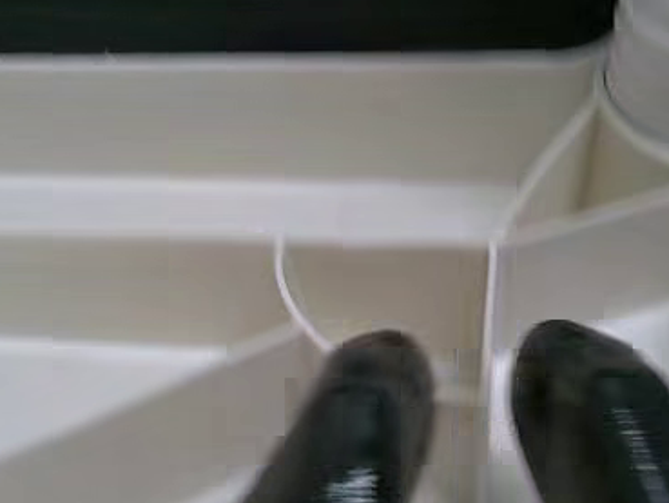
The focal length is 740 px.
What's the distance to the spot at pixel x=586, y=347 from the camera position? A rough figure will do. The spot at pixel x=586, y=347 sits about 8 cm away.
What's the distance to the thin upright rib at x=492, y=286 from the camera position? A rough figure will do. The thin upright rib at x=492, y=286 sits about 13 cm away.
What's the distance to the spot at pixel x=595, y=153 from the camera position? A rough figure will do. The spot at pixel x=595, y=153 sits about 16 cm away.
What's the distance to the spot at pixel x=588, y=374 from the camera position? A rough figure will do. The spot at pixel x=588, y=374 sits about 7 cm away.
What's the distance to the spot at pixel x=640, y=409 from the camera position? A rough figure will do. The spot at pixel x=640, y=409 sits about 7 cm away.
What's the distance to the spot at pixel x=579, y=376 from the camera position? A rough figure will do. The spot at pixel x=579, y=376 sits about 7 cm away.
